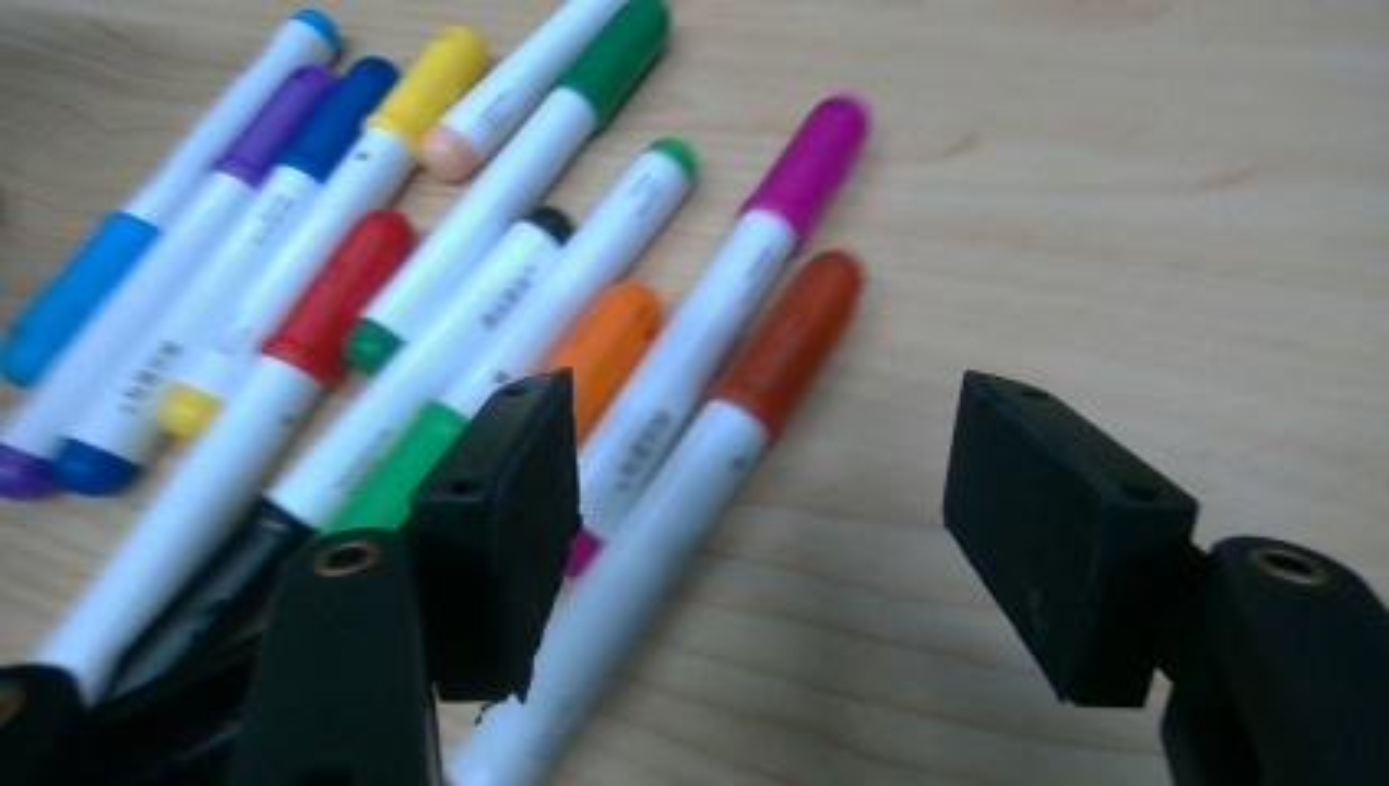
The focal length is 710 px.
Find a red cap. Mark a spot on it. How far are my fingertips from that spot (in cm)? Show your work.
Where the fingertips would meet: at (749, 433), depth ~ 11.2 cm
Red cap: at (306, 338), depth ~ 15.9 cm
Ahead = object depth - fingertip depth = 15.9 - 11.2 = 4.7 cm
Right of the fingertips ~ -9.6 cm
Down from the fingertips ~ -1.8 cm
Distance = sqrt(ahead**2 + right**2 + down**2) = sqrt(4.7**2 + (-9.6)**2 + (-1.8)**2) = 10.8 cm
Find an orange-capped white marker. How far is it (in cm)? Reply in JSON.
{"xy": [522, 731], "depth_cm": 11.9}
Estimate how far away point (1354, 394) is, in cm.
14.7
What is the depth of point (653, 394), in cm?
14.5
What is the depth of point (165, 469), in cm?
16.3
